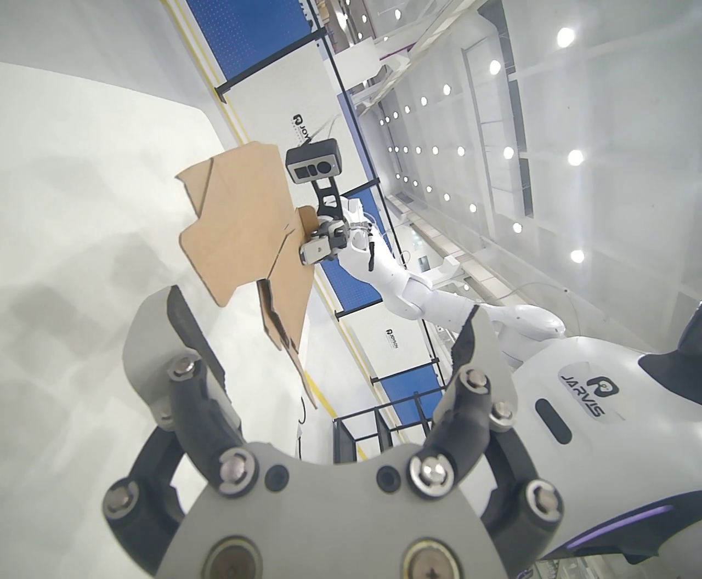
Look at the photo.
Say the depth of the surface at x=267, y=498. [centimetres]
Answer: 5.2 cm
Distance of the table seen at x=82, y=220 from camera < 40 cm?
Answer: yes
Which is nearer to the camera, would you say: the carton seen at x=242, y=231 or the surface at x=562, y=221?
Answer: the carton seen at x=242, y=231
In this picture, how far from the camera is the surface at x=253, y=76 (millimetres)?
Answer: 2457 mm
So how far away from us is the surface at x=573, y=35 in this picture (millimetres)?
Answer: 2421 mm
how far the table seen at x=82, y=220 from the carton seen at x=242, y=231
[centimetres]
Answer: 19.7 cm
